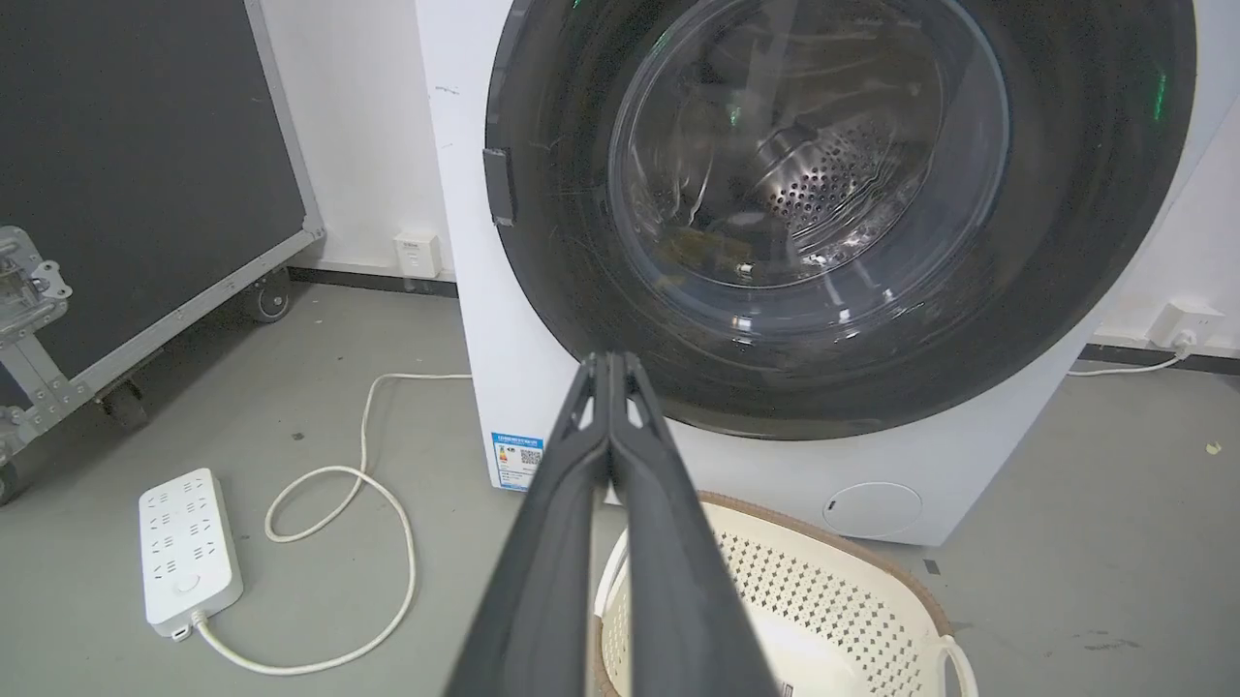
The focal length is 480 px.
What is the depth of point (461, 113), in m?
0.391
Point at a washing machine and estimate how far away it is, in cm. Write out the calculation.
Location: (811, 196)
Edge pixels: (455, 272), (1124, 272)
Size in pixels = 1124 − 455 = 669 px
Real size ≈ 55.9 cm
Depth = focal length × real size / size in pixels = 480 × 55.9 / 669 = 40.1 cm
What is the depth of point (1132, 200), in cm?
30.7
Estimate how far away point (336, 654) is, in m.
0.521
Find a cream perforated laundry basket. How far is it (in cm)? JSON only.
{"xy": [846, 618], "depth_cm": 50.6}
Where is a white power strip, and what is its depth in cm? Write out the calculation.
Location: (191, 577)
Edge pixels: (142, 566), (233, 544)
Size in pixels = √((233 − 142)² + (566 − 544)²) = 94 px
Real size ≈ 11.1 cm
Depth = focal length × real size / size in pixels = 480 × 11.1 / 94 = 56.7 cm
